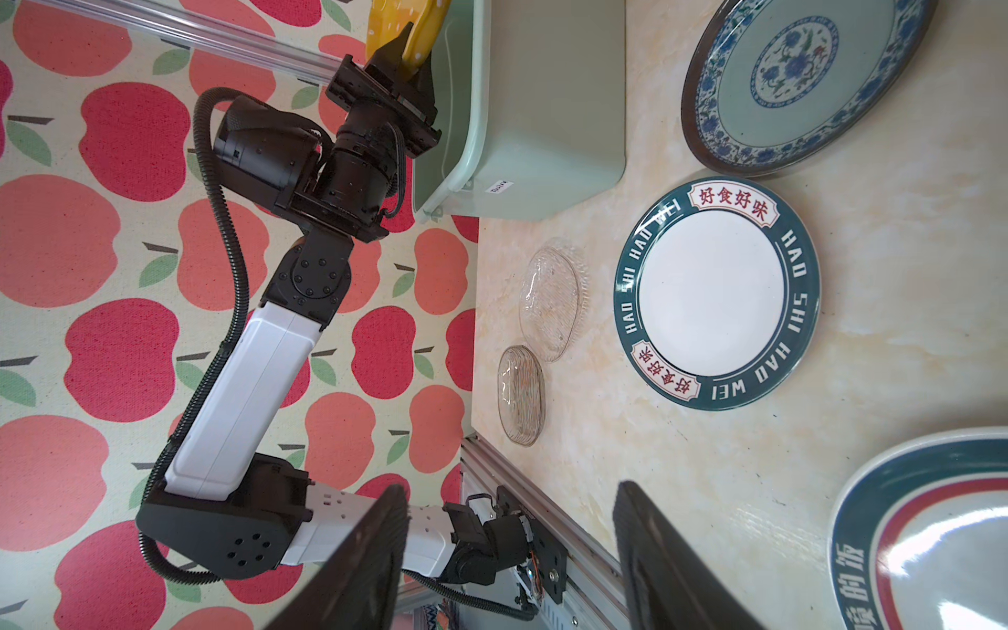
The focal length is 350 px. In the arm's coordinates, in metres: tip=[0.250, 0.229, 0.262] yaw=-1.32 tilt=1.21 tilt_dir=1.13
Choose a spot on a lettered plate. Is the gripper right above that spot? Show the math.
Lettered plate: pixel (919, 539)
Going straight down, the gripper lands at: (890, 425)
Offset right in the picture: about 0.003 m
Offset up in the picture: about -0.057 m
Picture right, in the arm's axes = (cos(yaw), sin(yaw)) = (cos(-1.32), sin(-1.32)) = (0.248, -0.969)
Picture up, in the arm's axes = (-sin(yaw), cos(yaw)) = (0.969, 0.248)
Move = offset right * picture right + offset up * picture up = 0.003 * (0.248, -0.969) + (-0.057) * (0.969, 0.248) = (-0.054, -0.017) m
New position = tip + move = (0.250, 0.229) + (-0.054, -0.017) = (0.196, 0.212) m
Length of the move = sqrt((-0.054)^2 + (-0.017)^2) = 0.057 m
Lined up (within 0.02 m)? 0.057 >= 0.02, so no
